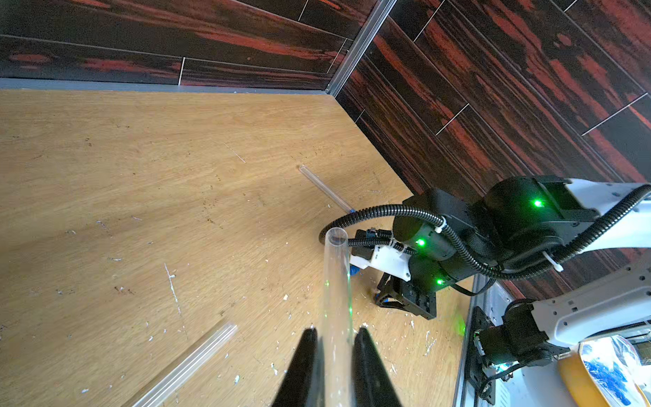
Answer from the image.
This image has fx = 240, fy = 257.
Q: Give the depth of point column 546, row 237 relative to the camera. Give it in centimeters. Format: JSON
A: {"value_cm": 21.6}
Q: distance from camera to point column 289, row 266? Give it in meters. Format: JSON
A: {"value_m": 0.367}
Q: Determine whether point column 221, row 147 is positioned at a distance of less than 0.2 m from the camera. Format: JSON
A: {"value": false}
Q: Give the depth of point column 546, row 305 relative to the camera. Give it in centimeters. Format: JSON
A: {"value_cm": 40.6}
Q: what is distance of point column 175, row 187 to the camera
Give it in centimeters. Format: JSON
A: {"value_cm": 33.7}
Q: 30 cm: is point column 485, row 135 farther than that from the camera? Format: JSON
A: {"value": true}
